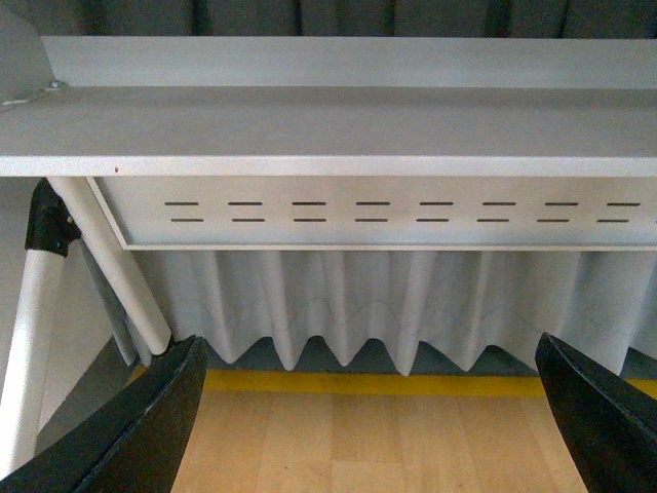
Which one's further back, the spot at (255, 96) or the spot at (305, 299)?
A: the spot at (255, 96)
B: the spot at (305, 299)
=> B
Would you say the spot at (81, 210) or the spot at (320, 403) is farther from the camera?
A: the spot at (81, 210)
B: the spot at (320, 403)
=> B
Depth-wise, the spot at (195, 131) or the spot at (482, 441): which comes first?
A: the spot at (195, 131)
B: the spot at (482, 441)
=> A
Range to the spot at (222, 213)?
A: 104.5 cm
B: 56.9 cm
=> B
Say how far the spot at (195, 131) is from the spot at (81, 210).
A: 21.2 cm
B: 33.7 cm
C: 8.4 cm
D: 13.3 cm
=> A
